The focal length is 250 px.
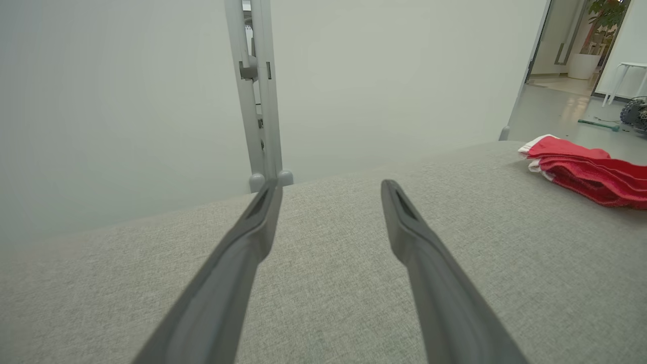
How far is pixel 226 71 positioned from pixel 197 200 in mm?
307

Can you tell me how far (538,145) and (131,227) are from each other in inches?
21.72

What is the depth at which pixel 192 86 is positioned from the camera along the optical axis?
489 mm

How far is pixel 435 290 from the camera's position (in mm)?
63

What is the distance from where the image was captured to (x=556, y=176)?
1.095 ft

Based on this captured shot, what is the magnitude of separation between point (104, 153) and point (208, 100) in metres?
0.226

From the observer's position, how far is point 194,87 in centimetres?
49.1

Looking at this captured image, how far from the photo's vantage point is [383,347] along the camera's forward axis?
0.151m

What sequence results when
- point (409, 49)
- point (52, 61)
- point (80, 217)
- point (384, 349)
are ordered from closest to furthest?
point (384, 349) < point (52, 61) < point (80, 217) < point (409, 49)

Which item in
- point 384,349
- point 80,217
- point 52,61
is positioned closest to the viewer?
point 384,349

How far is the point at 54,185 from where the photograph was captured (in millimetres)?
458

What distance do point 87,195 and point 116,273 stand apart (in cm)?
42.8

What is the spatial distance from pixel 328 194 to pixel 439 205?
5.25 inches

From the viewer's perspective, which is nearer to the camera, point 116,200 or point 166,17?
point 166,17

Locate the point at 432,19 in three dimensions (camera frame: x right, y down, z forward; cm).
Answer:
(27.8, -39.2, 61.8)

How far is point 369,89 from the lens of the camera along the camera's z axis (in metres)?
0.634

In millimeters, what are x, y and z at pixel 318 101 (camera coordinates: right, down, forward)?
(-11, -175, 595)

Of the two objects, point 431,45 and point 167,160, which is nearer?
point 167,160

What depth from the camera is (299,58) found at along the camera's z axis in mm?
535

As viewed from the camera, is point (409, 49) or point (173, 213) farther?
point (409, 49)

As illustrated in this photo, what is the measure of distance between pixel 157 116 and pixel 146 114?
0.71 inches

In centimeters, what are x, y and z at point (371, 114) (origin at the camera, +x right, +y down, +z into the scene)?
(13.1, -16.3, 66.9)

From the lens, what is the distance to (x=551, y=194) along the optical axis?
0.309 m
